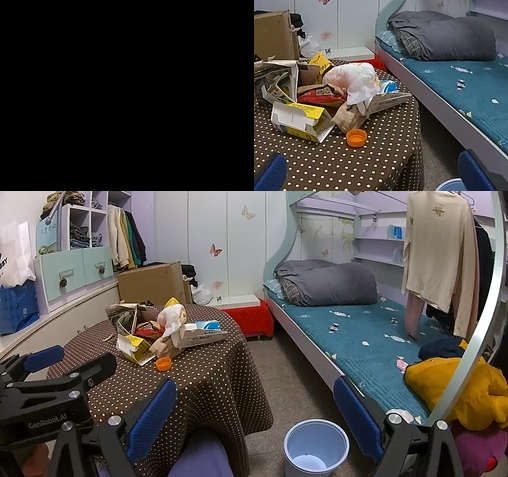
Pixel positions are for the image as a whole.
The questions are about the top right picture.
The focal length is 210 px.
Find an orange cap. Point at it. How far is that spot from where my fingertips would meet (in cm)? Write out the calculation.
Where the fingertips would meet: at (371, 148), depth ≈ 13.1 cm
Orange cap: at (357, 138), depth ≈ 30.5 cm
Ahead = object depth - fingertip depth = 30.5 - 13.1 = 17.4 cm
Right of the fingertips ≈ -2.1 cm
Down from the fingertips ≈ 3.1 cm
Distance = √(ahead² + right² + down²) = √(17.4² + (-2.1)² + 3.1²) = 17.8 cm
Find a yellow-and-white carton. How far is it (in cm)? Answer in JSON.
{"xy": [301, 120], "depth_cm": 29.4}
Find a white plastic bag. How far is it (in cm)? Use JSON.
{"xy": [355, 80], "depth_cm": 32.3}
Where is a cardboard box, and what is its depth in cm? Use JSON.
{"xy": [258, 40], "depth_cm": 107.1}
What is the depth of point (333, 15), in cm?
180.0
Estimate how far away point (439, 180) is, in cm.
103.8
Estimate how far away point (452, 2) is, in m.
2.043
